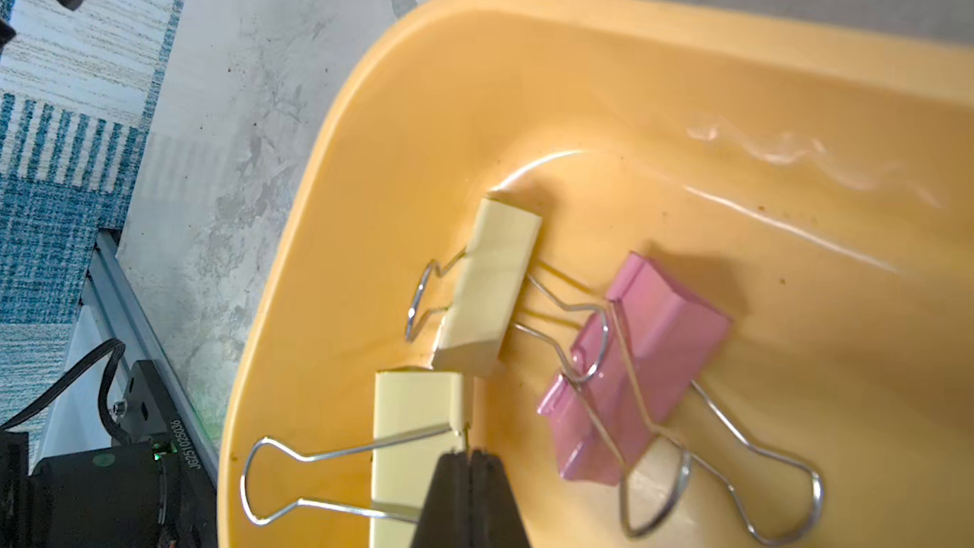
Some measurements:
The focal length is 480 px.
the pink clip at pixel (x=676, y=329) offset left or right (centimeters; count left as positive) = -4.8
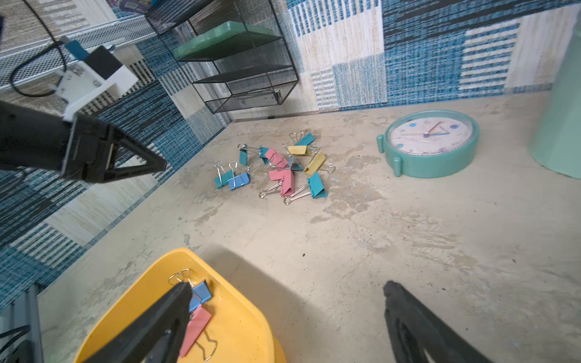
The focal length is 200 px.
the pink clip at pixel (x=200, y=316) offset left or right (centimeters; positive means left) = +11.8
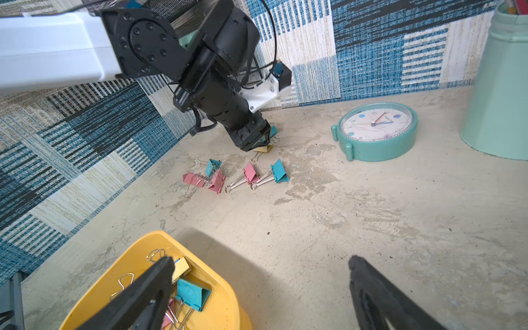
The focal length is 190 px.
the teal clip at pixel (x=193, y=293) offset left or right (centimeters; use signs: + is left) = +9.5
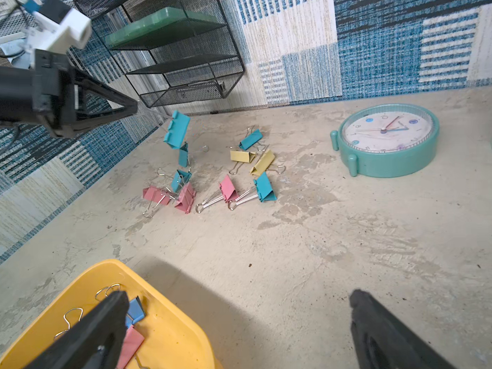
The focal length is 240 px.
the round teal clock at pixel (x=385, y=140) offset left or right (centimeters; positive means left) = -20.5
